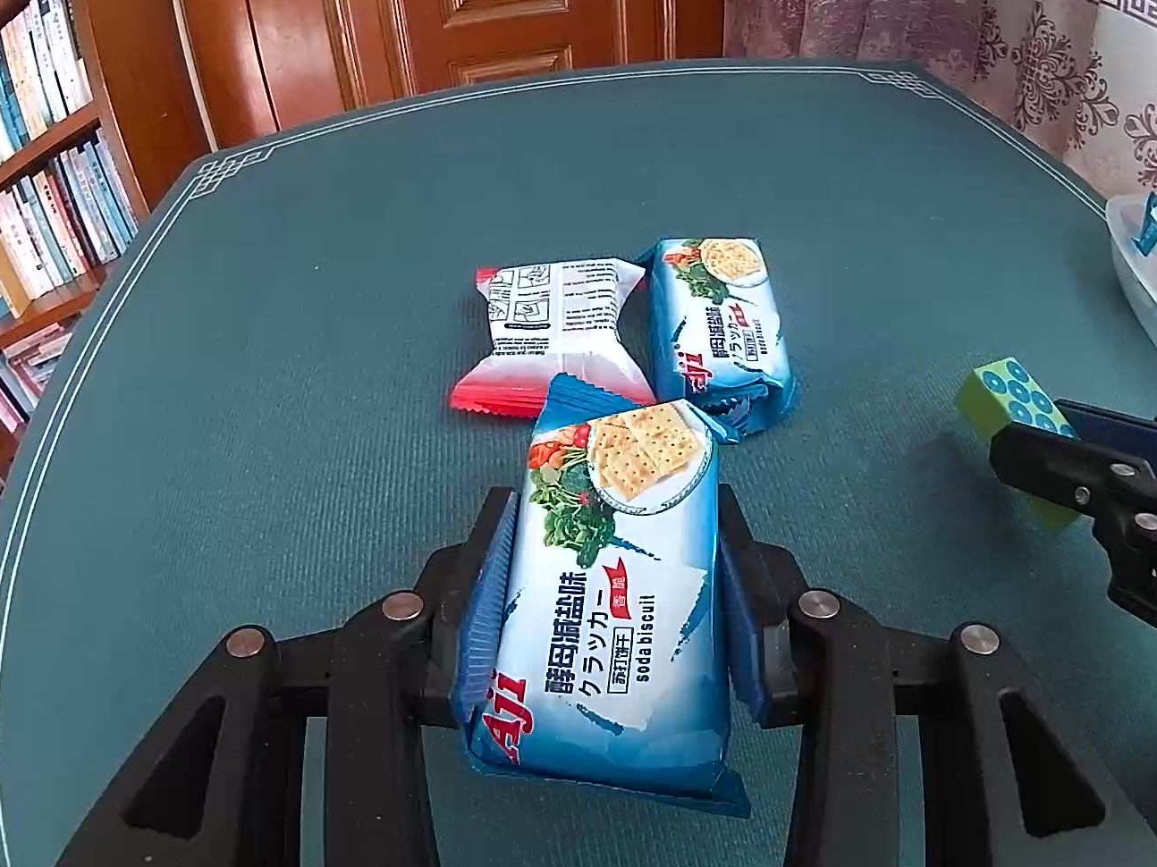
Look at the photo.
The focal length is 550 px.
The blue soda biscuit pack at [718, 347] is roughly 44 millimeters across.
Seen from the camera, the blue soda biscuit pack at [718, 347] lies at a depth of 176 millimeters.
